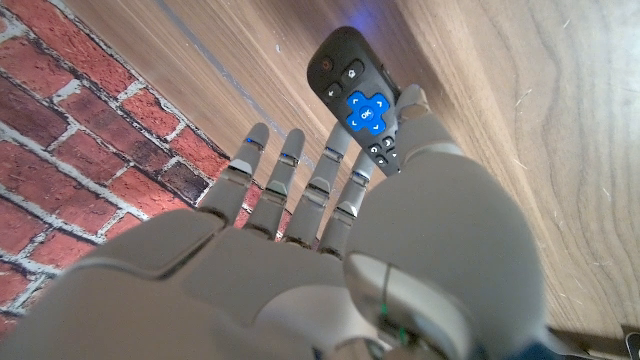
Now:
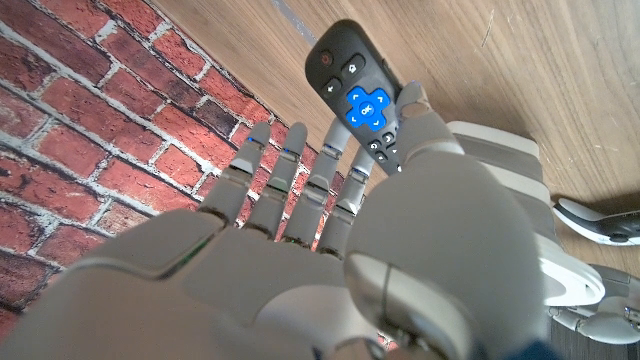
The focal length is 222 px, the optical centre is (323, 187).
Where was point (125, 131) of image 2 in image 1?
[74, 200]
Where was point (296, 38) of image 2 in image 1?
[269, 131]
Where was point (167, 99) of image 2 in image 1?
[130, 162]
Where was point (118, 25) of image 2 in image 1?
[83, 85]
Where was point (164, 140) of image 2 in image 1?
[119, 208]
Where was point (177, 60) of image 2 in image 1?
[148, 120]
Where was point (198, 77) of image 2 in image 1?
[170, 137]
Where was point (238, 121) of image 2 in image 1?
[208, 185]
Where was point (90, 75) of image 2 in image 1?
[40, 138]
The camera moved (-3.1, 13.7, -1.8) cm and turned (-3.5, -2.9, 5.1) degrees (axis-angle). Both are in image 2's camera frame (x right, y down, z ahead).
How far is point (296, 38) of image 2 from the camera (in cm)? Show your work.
In image 1: (269, 131)
Lens distortion: small, but non-square pixels can throw off triangulation
Depth by eye ~ 38.2 cm
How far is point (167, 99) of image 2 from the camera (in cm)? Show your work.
In image 1: (130, 162)
Lens distortion: small, but non-square pixels can throw off triangulation
Depth by eye ~ 48.9 cm
